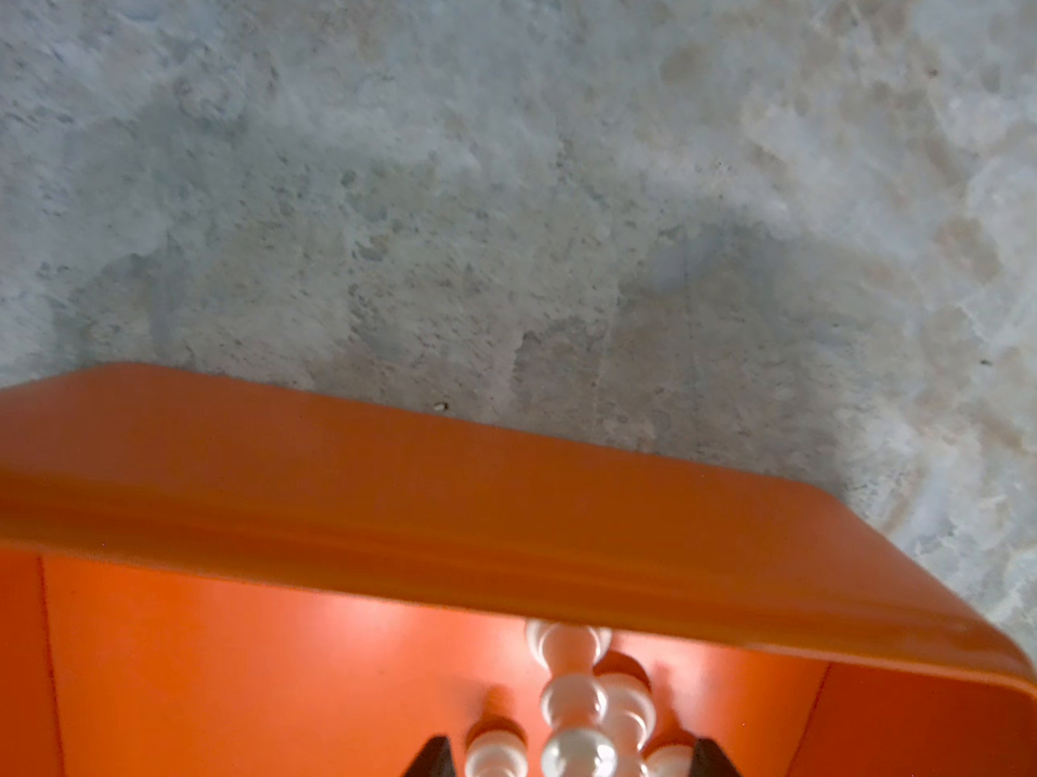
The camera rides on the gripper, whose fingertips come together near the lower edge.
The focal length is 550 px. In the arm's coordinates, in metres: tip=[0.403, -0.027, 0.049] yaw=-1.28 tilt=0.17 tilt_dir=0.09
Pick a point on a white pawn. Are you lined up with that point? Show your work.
White pawn: at (632, 711)
Spot straight below the gripper: (565, 767)
Offset right in the picture ≈ 0.016 m
Offset up in the picture ≈ -0.015 m, ignoring height (the point only appears above the landing spot because of the viewpoint)
Picture right, in the arm's axes = (cos(yaw), sin(yaw)) = (cos(-1.28), sin(-1.28)) = (0.287, -0.958)
Picture up, in the arm's axes = (-sin(yaw), cos(yaw)) = (0.958, 0.287)
Move = offset right × picture right + offset up × picture up = 0.016 × (0.287, -0.958) + (-0.015) × (0.958, 0.287) = (-0.010, -0.020) m
New position = tip + move = (0.403, -0.027) + (-0.010, -0.020) = (0.393, -0.047) m
Distance to move = √((-0.010)² + (-0.020)²) = 0.022 m
Lined up (within 0.02 m)? 0.022 ≥ 0.02, so no
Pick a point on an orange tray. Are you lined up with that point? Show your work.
Orange tray: at (162, 597)
Spot straight below the gripper: (565, 767)
Offset right in the picture ≈ -0.088 m
Offset up in the picture ≈ 0.012 m
Picture right, in the arm's axes = (cos(yaw), sin(yaw)) = (cos(-1.28), sin(-1.28)) = (0.287, -0.958)
Picture up, in the arm's axes = (-sin(yaw), cos(yaw)) = (0.958, 0.287)
Move = offset right × picture right + offset up × picture up = -0.088 × (0.287, -0.958) + 0.012 × (0.958, 0.287) = (-0.014, 0.088) m
New position = tip + move = (0.403, -0.027) + (-0.014, 0.088) = (0.389, 0.061) m
Distance to move = √((-0.014)² + 0.088²) = 0.089 m
Lined up (within 0.02 m)? 0.089 ≥ 0.02, so no
